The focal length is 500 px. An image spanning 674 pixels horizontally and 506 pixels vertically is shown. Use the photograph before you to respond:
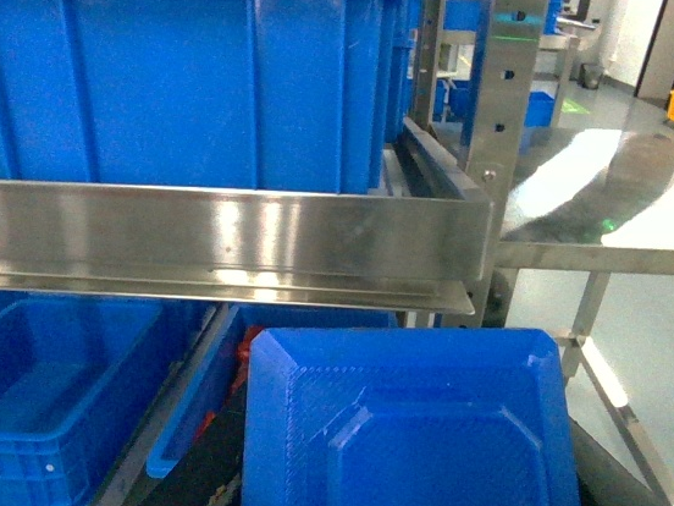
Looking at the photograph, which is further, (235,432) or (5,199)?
(5,199)

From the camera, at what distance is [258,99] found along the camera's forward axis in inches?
14.68

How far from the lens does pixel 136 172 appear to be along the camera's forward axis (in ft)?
1.321

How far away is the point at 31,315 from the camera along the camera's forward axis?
105.2 cm

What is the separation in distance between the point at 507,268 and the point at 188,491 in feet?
2.111

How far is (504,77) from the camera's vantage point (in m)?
0.471

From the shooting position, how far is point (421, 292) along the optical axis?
42.7cm

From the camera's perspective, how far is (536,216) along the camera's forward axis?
28.19 inches

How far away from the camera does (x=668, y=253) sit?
639 mm

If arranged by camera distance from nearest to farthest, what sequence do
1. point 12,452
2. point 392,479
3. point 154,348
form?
point 392,479 < point 12,452 < point 154,348

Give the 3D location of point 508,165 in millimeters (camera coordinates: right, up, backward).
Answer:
(176, 90, -505)

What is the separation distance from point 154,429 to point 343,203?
71.9 centimetres

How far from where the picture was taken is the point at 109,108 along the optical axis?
38.3 cm

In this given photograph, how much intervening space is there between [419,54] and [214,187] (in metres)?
0.789

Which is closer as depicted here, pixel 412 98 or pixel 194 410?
pixel 194 410

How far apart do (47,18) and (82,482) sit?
0.660m

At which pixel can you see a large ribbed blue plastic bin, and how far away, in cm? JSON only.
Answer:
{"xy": [181, 76], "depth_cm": 37.0}

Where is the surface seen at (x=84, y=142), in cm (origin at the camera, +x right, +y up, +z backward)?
(-19.5, 8.5, -38.9)
